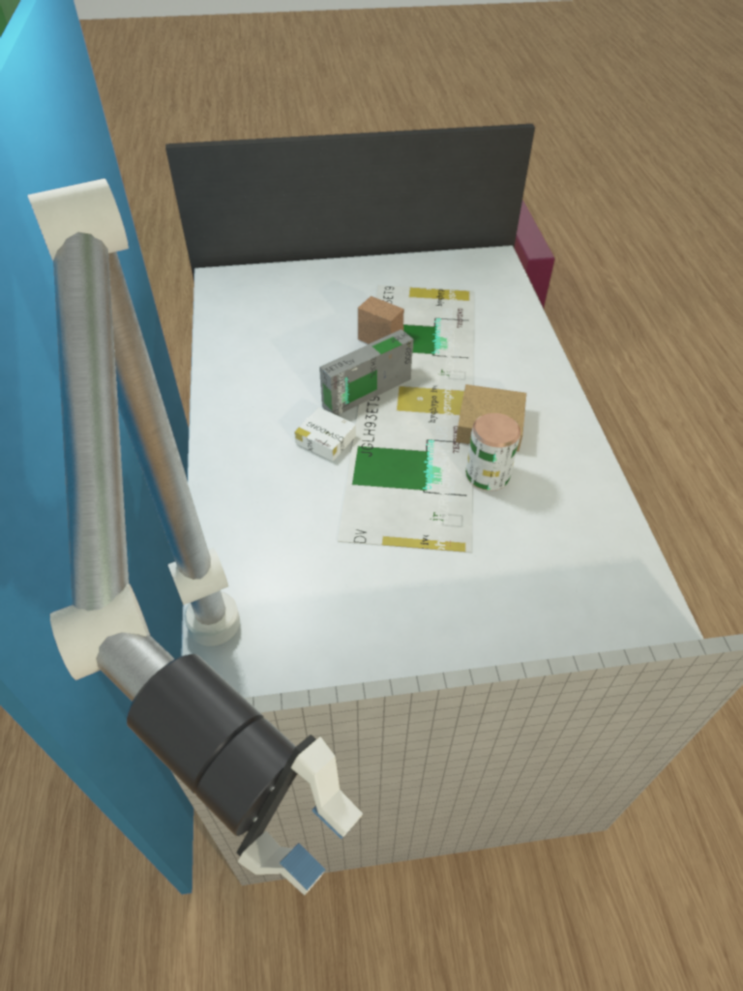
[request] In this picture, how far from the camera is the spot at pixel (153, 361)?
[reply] I'd estimate 5.0 ft.
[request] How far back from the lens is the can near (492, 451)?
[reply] I'd say 3.6 ft.
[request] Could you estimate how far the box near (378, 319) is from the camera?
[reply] Depth: 4.4 ft.
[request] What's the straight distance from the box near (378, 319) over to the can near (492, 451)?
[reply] I'd say 1.3 ft.
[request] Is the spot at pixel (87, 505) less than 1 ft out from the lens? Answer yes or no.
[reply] No.
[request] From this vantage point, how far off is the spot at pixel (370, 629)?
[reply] 3.3 ft, roughly.
